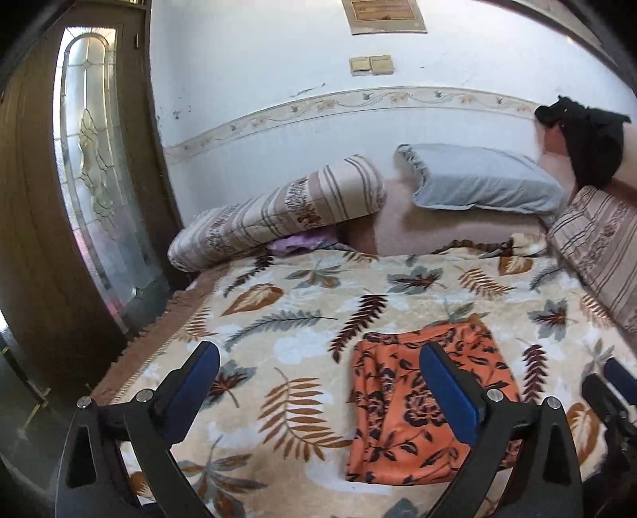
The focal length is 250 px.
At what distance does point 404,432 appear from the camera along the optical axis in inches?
8.87

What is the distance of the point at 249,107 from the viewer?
87.0 centimetres

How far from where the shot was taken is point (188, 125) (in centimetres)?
94.0

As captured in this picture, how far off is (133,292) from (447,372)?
3.706ft

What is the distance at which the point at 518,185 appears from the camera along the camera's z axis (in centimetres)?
51.3

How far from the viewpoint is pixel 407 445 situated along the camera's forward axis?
208 millimetres

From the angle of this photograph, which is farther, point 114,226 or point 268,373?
point 114,226

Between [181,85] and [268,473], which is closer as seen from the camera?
[268,473]

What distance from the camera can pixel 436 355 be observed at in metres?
0.095

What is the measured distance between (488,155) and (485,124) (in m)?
0.247

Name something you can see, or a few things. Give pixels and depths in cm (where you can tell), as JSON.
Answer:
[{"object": "glass panel", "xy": [96, 167]}, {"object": "grey pillow", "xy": [482, 183], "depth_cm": 54.7}, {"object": "striped bolster", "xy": [279, 211], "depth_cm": 63.4}]

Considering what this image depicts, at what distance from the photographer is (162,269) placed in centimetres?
100.1

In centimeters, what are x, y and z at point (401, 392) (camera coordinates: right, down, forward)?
(10.7, 15.1, 27.2)

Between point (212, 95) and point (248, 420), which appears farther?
point (212, 95)

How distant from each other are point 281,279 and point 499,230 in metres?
0.704

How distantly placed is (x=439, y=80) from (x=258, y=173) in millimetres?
903

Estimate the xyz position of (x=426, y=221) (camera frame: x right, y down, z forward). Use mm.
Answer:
(334, -161, 689)

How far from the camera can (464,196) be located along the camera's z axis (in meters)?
0.581
